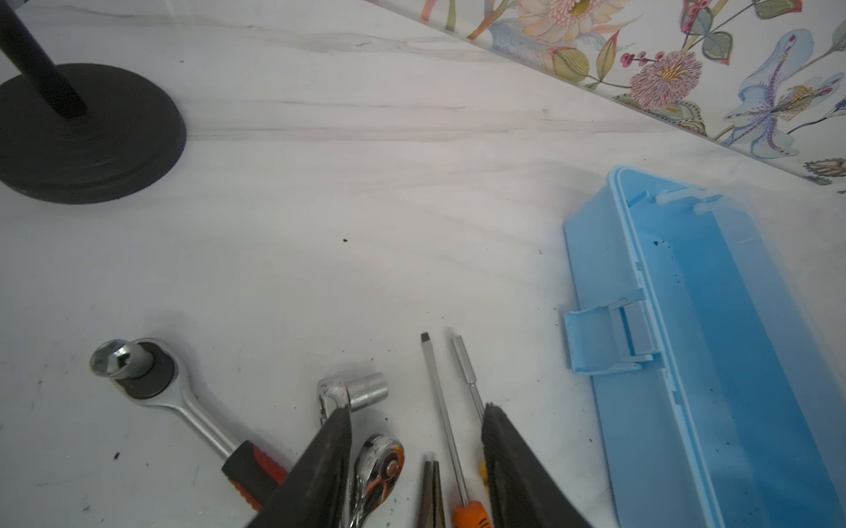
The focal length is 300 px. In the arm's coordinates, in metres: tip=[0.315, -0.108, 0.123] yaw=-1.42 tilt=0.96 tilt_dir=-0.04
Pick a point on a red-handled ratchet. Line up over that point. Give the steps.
Red-handled ratchet: at (155, 380)
Going straight down, the gripper lands at: (371, 423)
Offset right in the image: about -0.121 m
Offset up in the image: about 0.022 m
Image right, in the arm's axes = (cos(yaw), sin(yaw)) = (cos(-1.42), sin(-1.42)) = (0.150, -0.989)
Image up, in the arm's axes = (-sin(yaw), cos(yaw)) = (0.989, 0.150)
Move = offset right * image right + offset up * image up = -0.121 * (0.150, -0.989) + 0.022 * (0.989, 0.150) = (0.004, 0.123) m
Goal = tip + move = (0.315, -0.108) + (0.004, 0.123) = (0.319, 0.015) m
Length of the move = sqrt(0.004^2 + 0.123^2) = 0.123 m
Lined up before moving (within 0.02 m)? 0.123 >= 0.02, so no
